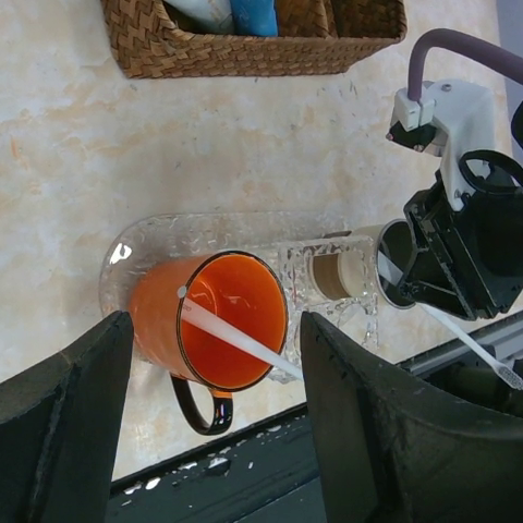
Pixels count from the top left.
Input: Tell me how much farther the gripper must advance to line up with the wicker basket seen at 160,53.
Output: 9.3 inches
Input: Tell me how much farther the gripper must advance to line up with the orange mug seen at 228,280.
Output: 5.0 inches
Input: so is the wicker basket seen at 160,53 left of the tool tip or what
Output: Yes
